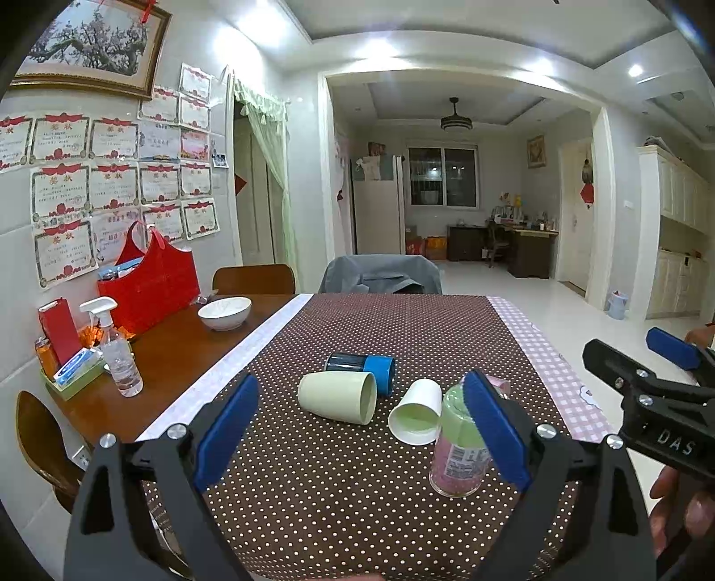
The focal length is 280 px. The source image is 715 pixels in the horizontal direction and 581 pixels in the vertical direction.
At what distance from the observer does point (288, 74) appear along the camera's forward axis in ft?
6.550

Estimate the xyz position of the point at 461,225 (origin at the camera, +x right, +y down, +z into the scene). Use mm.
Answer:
(1880, -1363, 4697)

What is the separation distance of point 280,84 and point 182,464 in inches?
114.44

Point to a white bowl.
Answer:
(225, 312)

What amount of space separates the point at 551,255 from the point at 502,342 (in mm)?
3905

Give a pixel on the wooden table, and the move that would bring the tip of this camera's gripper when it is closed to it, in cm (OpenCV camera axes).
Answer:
(179, 353), offset (-46.1, 10.4, 45.6)

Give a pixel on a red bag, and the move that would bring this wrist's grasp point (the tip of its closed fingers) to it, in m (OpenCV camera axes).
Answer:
(152,286), offset (-0.712, -0.079, 0.621)

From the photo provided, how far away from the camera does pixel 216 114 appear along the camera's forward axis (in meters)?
1.214

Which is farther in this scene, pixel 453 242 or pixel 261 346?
pixel 453 242

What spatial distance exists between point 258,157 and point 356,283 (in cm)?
185.2

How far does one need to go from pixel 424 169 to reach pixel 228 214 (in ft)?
13.626

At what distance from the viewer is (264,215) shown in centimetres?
238.4

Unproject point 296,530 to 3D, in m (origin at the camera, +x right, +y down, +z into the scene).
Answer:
(-0.067, 0.246, 0.209)

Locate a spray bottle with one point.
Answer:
(117, 353)

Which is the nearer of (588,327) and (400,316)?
(400,316)

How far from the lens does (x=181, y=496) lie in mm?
42

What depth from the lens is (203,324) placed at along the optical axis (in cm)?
75.9

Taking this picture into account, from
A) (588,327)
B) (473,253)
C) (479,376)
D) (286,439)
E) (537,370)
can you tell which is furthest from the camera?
(473,253)

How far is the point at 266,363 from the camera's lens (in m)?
0.550

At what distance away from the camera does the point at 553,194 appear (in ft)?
10.360

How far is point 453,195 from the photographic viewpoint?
466.3cm
